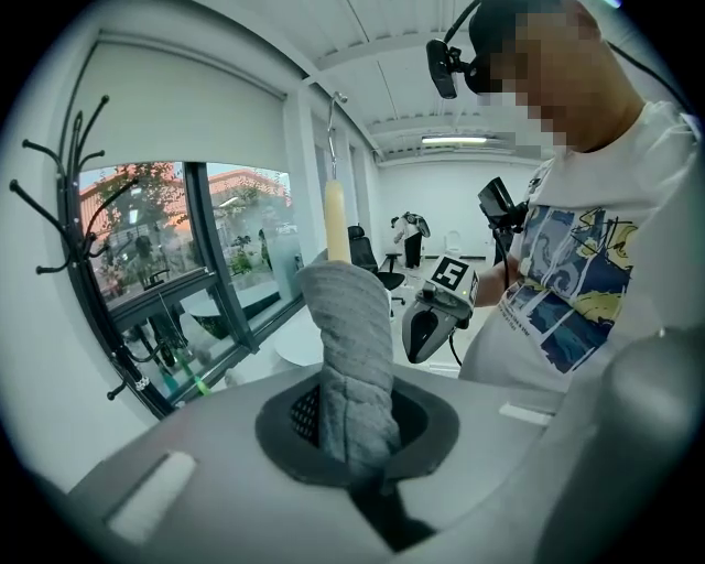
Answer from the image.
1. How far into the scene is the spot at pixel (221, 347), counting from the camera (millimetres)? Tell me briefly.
Along the camera's viewing axis, the spot at pixel (221, 347) is 1030 millimetres out.
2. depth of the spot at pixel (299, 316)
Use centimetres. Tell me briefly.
The spot at pixel (299, 316) appears at a camera distance of 157.6 centimetres.
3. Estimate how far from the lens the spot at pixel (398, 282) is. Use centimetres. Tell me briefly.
From the lens, the spot at pixel (398, 282) is about 194.9 centimetres away.
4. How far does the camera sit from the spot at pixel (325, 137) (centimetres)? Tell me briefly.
The spot at pixel (325, 137) is at a depth of 166.8 centimetres.
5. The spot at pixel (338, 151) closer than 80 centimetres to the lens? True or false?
False
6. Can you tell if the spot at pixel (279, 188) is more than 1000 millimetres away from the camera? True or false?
True
